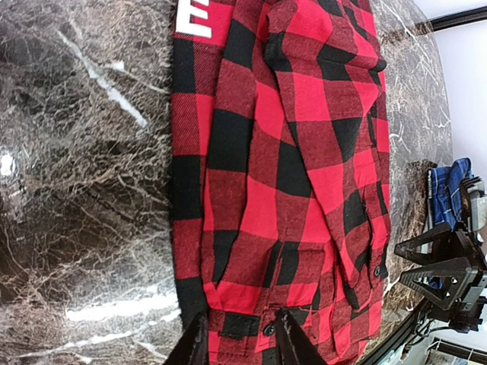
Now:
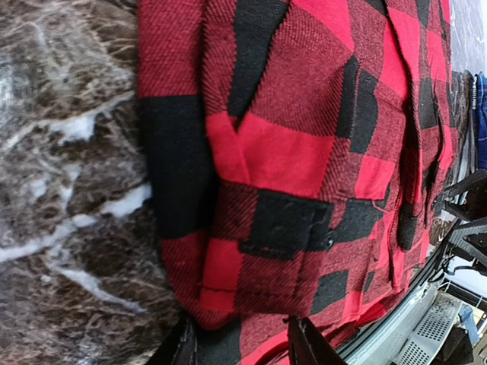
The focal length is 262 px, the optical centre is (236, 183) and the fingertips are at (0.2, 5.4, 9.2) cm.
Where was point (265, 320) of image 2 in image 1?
out of view
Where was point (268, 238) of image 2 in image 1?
[230, 330]
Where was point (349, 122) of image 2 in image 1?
[272, 276]
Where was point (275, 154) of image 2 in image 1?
[233, 296]
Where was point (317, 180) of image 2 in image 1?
[252, 307]
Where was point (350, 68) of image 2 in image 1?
[276, 247]
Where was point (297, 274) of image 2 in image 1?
[244, 346]
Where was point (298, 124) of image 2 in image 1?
[245, 281]
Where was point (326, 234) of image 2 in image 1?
[258, 328]
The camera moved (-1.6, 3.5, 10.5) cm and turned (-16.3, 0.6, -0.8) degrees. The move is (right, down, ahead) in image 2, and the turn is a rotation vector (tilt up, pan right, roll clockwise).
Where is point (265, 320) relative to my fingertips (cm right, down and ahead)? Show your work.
In image 1: out of view, so can't triangulate
Depth by eye: about 10.7 cm
Right of the camera: about 1.3 cm
Down from the camera: about 6.2 cm
From the fingertips = (right, down, depth) - fingertips = (1.3, 6.2, 10.7) - (0.2, 5.4, 9.2) = (1.1, 0.8, 1.5) cm
Between the fingers? maybe
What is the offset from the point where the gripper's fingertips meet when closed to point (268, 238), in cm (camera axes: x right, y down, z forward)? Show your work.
In image 1: (230, 330)
Lens distortion: noticeable, but triangulation still works here
Without the rotation = (230, 330) rotated by (16.3, -0.6, 0.8) degrees = (227, 243)
Parallax in x = 227 - 268 = -41 px
Pixels from centre = 227 - 236 = -9 px
Depth = (focal length * move right - pixels from centre * move ahead) / parallax = (262 * (-1.6) - (-9) * 10.5) / (-41) = (-419.2 - (-94.5)) / (-41) = -324.7 / (-41) = 7.9 cm
Right of the camera = (x - centre x) * depth / focal length = (268 - 236) * 7.9 / 262 = 1.0 cm
Down from the camera = (y - centre y) * depth / focal length = (238 - 183) * 7.9 / 262 = 1.7 cm
From the fingertips = (right, down, depth) - fingertips = (1.0, 1.7, 7.9) - (0.2, 5.4, 9.2) = (0.8, -3.7, -1.3) cm
Between the fingers? no
